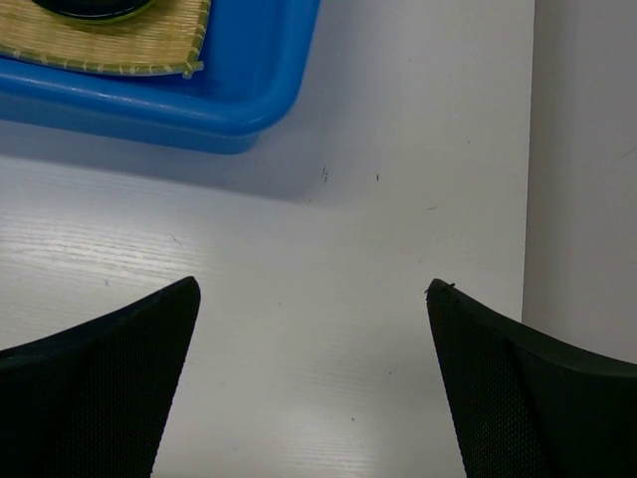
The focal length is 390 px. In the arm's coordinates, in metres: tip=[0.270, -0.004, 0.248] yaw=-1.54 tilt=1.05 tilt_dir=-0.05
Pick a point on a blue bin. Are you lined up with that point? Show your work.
Blue bin: at (215, 112)
Where the gripper would land, going straight down: (286, 298)
Offset right in the picture ≈ -0.054 m
Offset up in the picture ≈ 0.113 m
Picture right, in the arm's axes = (cos(yaw), sin(yaw)) = (cos(-1.54), sin(-1.54)) = (0.031, -1.000)
Picture up, in the arm's axes = (-sin(yaw), cos(yaw)) = (1.000, 0.031)
Move = offset right × picture right + offset up × picture up = -0.054 × (0.031, -1.000) + 0.113 × (1.000, 0.031) = (0.111, 0.058) m
Target = tip + move = (0.270, -0.004) + (0.111, 0.058) = (0.381, 0.054) m
Length of the move = √(0.111² + 0.058²) = 0.125 m
Lined up (within 0.02 m)? 0.125 ≥ 0.02, so no
